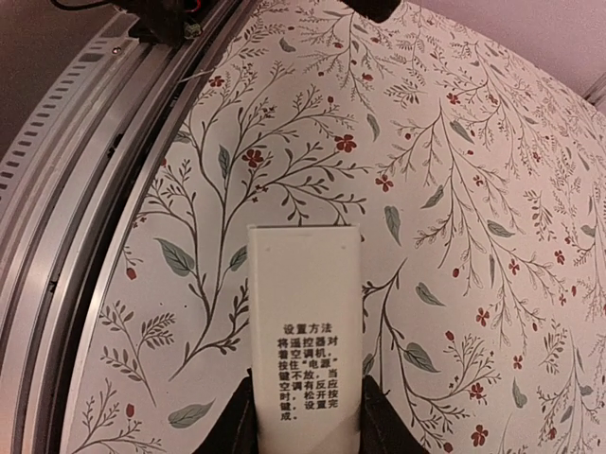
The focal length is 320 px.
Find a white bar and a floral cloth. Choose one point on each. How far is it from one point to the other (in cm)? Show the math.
White bar: pixel (306, 283), depth ≈ 7.4 cm
Floral cloth: pixel (407, 128), depth ≈ 28.1 cm
Offset in the image plane ≈ 14.1 cm
Depth offset = 28.1 - 7.4 = 20.7 cm
Total distance = √(offset in the image plane² + depth offset²) = √(14.1² + 20.7²) = 25.0 cm
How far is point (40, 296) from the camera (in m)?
0.165
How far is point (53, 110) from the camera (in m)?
0.220
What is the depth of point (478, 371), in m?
0.199
